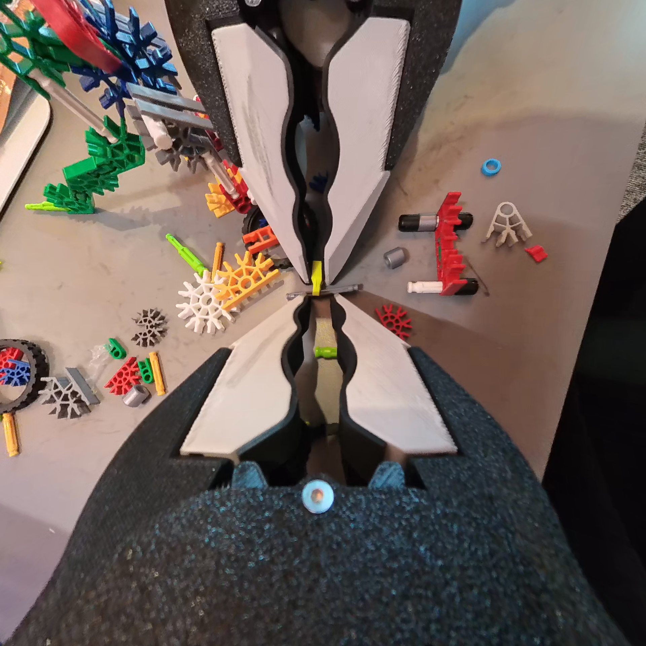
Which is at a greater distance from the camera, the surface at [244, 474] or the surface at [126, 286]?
Looks like the surface at [126, 286].
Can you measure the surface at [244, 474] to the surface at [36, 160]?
Around 28.4 cm, point to point.
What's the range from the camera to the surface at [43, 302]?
Maybe 17.6 cm.
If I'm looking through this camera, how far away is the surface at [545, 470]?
About 13.1 cm from the camera.
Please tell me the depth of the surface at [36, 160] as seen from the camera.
The depth is 19.9 cm.
